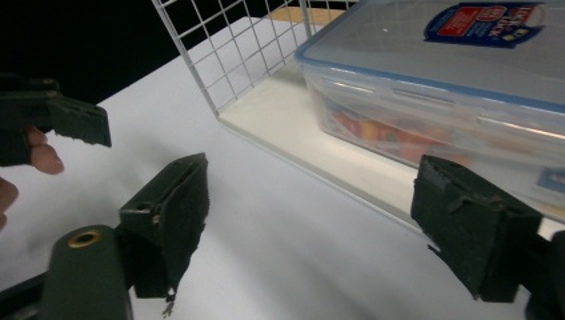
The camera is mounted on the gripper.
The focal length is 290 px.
Measured from the camera, the box seen at (452, 74) is fourteen centimetres away.
Between the point at (385, 287) and the point at (347, 134), the one that comes first in depth is the point at (385, 287).
From the viewpoint of this photo, the point at (443, 218) is eight centimetres away.
Comparing the point at (291, 260) and the point at (499, 126), the smaller distance from the camera belongs to the point at (499, 126).
